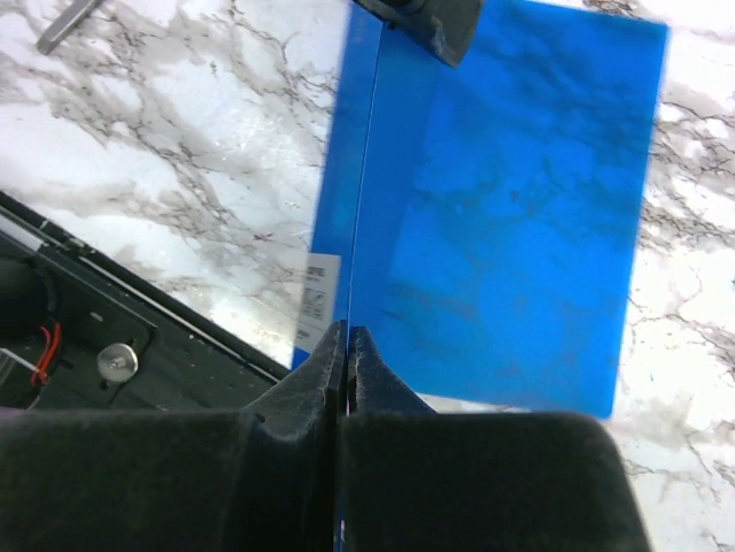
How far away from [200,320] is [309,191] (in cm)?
13.1

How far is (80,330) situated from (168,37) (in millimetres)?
235

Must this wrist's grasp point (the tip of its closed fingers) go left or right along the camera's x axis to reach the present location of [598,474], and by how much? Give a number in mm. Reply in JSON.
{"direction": "right", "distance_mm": 21}

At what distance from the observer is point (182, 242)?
34.7cm

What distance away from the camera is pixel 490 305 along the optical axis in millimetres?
354

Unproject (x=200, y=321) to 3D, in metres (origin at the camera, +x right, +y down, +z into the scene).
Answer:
(-0.132, 0.033, 0.348)

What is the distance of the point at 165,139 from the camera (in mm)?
346

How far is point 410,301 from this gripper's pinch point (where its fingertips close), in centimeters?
20.6

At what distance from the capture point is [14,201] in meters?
0.343

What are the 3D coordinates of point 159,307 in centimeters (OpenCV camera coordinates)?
(-16.4, 2.2, 34.6)

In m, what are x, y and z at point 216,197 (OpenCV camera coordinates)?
(-0.120, -0.063, 0.348)

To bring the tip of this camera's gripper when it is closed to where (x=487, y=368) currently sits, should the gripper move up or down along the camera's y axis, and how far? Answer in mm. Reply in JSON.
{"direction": "down", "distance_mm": 51}

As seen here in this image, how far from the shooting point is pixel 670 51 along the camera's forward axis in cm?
35.7

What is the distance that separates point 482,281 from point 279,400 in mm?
288

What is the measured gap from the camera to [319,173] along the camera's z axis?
1.146ft

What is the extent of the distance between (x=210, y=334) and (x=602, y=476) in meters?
0.349

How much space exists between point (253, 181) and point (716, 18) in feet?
1.287

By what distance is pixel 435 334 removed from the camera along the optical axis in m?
0.353

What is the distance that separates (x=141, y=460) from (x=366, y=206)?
317 mm

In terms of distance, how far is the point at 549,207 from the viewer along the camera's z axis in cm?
35.4

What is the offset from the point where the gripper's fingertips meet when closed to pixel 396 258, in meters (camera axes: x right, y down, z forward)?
(0.026, -0.036, 0.202)

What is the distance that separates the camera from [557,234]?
355 millimetres
